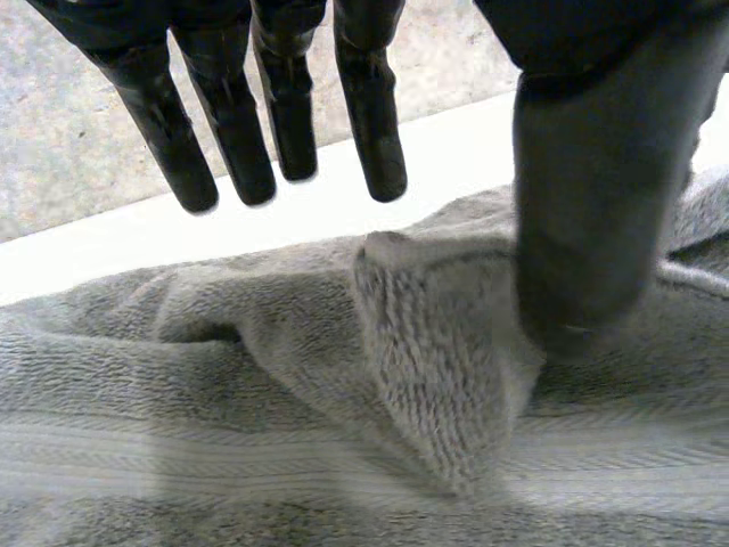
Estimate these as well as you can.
[request] How distant is the towel at (x=228, y=400) from the point at (x=259, y=235)? Measure in centimeters. Just the number.
[reply] 29.6
[request] Which would the camera see as farther away: the towel at (x=228, y=400) or the point at (x=79, y=130)?
[reply] point at (x=79, y=130)
[request] How far away from the viewer does the point at (x=232, y=242) sit? Measure in centimeters. Just the number.
[reply] 46.0
[request] Between the point at (x=248, y=270) and the point at (x=138, y=279), how far is it? Measure in centimeters. Just the number.
[reply] 8.0
[request] How far is the point at (x=232, y=242) located from the point at (x=82, y=132)? Measure in centimeters. Just the number.
[reply] 26.9
[request] What's the depth of the point at (x=70, y=274) in this frame? Measure in centimeters. Just the number.
[reply] 44.4
[request] Quick one: depth of the point at (x=138, y=279)? Measure in centimeters. Just the number.
[reply] 25.1
[request] Camera distance of the point at (x=259, y=235)? Measure in centimeters. Just the number.
[reply] 46.6
